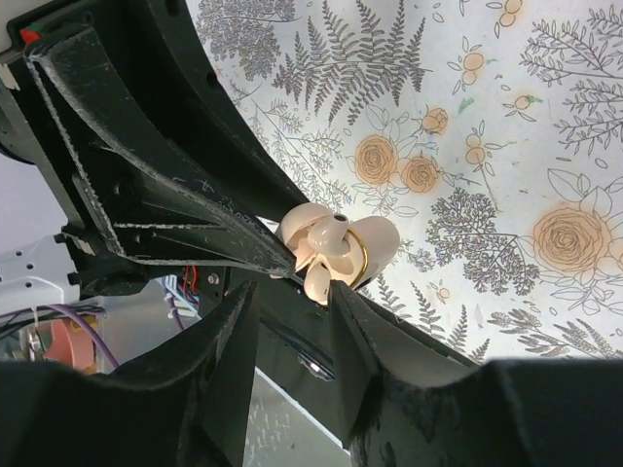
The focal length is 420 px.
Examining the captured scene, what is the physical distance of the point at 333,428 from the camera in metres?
0.413

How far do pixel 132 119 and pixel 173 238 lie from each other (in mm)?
64

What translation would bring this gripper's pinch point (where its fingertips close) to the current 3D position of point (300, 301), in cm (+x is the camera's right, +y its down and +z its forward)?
(-0.5, 4.8, 27.3)

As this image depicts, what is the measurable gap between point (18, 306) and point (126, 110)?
1.188 feet

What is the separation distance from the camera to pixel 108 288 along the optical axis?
1.445 ft

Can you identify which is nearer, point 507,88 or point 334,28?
point 507,88

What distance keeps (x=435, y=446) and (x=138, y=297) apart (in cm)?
69.8

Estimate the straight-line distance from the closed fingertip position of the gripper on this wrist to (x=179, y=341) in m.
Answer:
0.063

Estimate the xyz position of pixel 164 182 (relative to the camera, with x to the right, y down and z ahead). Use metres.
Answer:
(-0.055, -0.019, 0.155)

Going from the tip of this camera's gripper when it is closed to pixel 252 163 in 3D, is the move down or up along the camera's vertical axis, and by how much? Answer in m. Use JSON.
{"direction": "up", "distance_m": 0.051}

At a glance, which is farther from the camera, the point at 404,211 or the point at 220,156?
the point at 404,211

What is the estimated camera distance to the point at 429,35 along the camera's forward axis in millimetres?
297

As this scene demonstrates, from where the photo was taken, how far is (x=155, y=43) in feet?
0.538

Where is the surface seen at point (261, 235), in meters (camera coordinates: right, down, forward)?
(-0.021, 0.001, 0.175)

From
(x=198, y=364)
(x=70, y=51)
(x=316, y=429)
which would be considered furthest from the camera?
(x=316, y=429)

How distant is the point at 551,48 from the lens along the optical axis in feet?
0.822

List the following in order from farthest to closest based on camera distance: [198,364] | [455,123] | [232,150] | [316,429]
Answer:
[316,429] > [455,123] > [232,150] > [198,364]

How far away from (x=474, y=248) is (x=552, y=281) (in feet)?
0.170

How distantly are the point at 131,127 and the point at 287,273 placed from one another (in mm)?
86

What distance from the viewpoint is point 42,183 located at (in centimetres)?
68.4

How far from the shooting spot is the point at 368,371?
0.244 ft

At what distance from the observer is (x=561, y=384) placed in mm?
33

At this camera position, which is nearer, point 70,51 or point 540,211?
point 70,51

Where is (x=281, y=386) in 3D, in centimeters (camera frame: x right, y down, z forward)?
(-3.3, 16.7, 45.6)

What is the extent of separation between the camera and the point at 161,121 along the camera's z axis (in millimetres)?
187

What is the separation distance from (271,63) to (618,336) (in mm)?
346

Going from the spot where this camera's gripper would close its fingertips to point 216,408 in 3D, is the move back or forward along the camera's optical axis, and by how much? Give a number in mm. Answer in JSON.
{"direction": "back", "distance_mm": 75}
